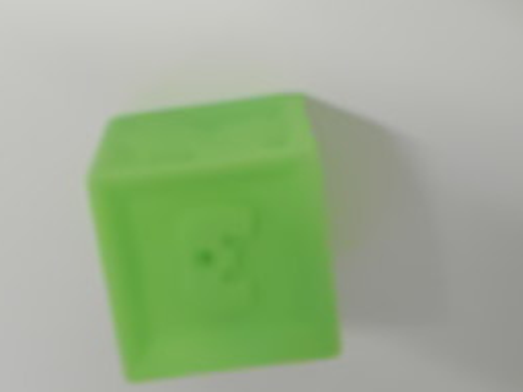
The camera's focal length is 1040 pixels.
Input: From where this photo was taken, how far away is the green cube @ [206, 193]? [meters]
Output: About 0.24 m from the camera.
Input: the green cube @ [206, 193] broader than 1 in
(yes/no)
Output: Yes
